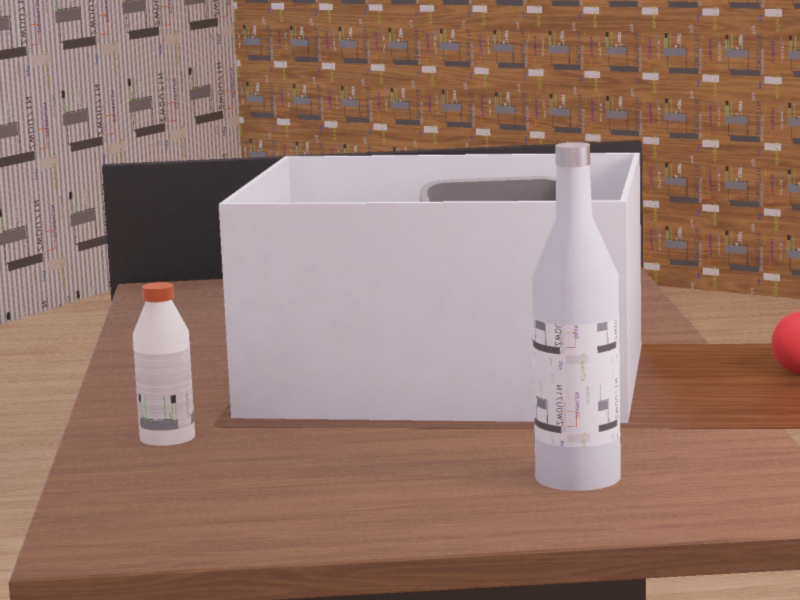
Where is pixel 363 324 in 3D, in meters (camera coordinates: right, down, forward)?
(-0.036, 0.024, 1.940)

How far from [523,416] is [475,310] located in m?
0.116

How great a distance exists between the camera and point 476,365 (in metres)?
1.931

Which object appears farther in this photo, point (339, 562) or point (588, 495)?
point (588, 495)

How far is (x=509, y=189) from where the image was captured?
2084 mm

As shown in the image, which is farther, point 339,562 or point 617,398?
point 617,398

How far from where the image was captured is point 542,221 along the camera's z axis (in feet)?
6.193

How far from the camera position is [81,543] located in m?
1.637

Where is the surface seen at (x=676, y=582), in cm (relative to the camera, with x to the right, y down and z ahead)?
(46.9, 47.9, 332.0)

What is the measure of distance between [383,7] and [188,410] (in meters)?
4.040

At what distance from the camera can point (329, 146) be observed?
603.5cm

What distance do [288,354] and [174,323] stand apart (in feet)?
0.433

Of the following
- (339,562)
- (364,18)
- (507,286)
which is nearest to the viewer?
(339,562)

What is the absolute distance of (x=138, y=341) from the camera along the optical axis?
6.193 ft

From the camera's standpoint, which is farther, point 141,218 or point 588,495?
point 141,218

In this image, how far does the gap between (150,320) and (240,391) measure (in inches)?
5.61

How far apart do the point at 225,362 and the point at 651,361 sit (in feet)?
1.560

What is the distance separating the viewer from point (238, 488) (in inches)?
69.48

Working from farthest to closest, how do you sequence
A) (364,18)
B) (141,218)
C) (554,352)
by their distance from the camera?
(364,18), (141,218), (554,352)

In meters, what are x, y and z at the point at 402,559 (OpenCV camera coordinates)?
(0.002, 0.209, 1.577)

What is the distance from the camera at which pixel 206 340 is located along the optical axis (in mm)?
2309

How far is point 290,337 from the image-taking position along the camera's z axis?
6.416ft

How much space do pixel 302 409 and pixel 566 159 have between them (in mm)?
441
